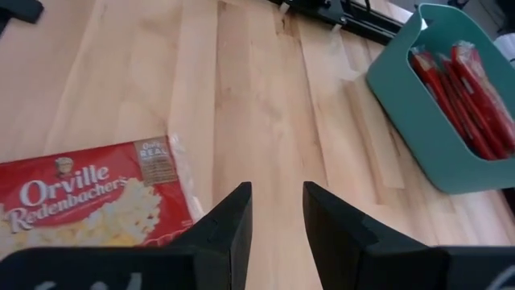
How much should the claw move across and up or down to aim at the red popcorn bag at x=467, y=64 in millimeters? right: 296 millimeters, up: 36 millimeters
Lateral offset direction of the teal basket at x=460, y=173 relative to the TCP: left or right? right
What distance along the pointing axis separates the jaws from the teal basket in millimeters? 212 millimeters
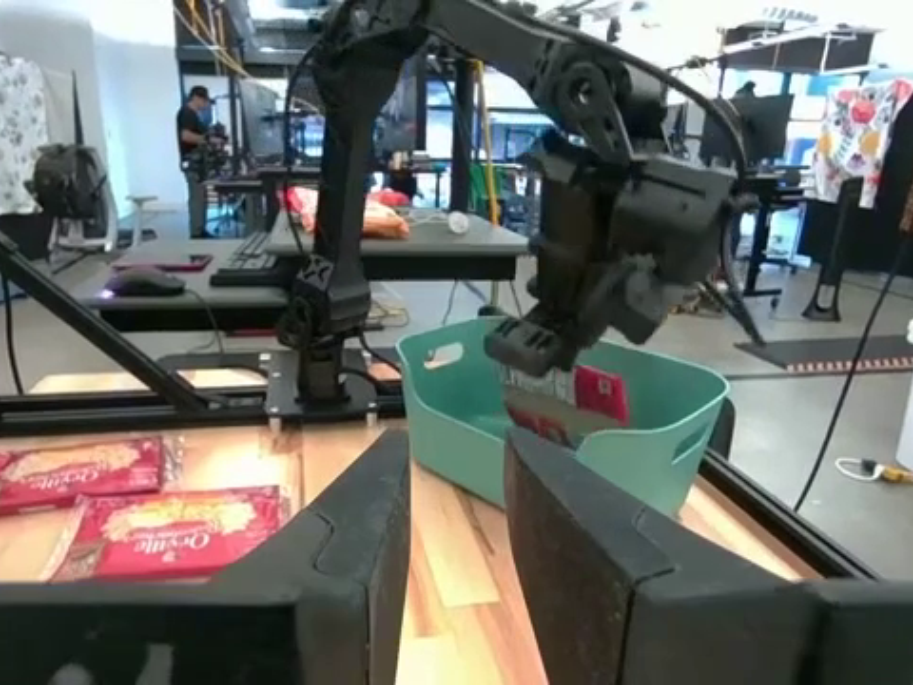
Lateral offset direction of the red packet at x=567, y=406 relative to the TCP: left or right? right
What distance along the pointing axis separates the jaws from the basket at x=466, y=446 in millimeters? 377 millimeters
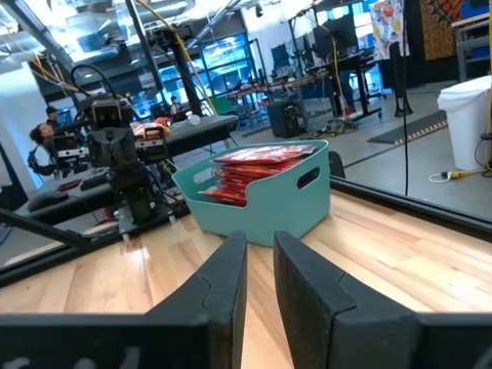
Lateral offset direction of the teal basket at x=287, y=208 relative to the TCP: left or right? right
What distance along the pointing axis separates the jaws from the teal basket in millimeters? 339 millimeters
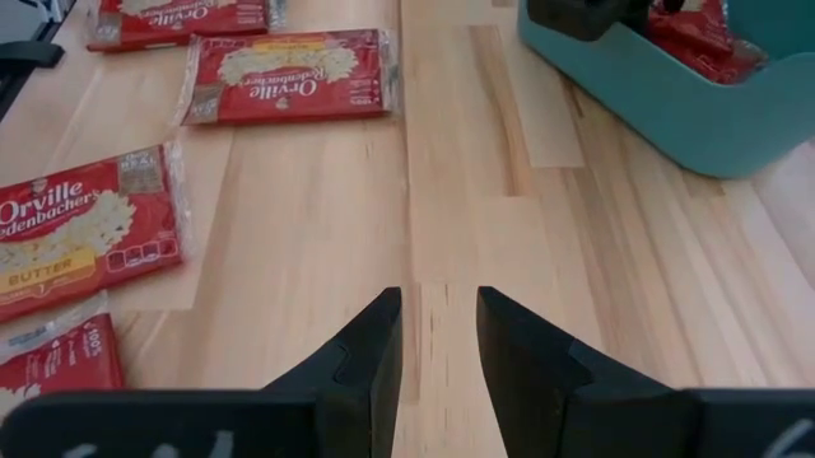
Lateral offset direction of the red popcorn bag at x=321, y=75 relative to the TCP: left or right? left
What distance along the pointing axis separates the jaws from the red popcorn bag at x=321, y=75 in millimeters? 269 millimeters
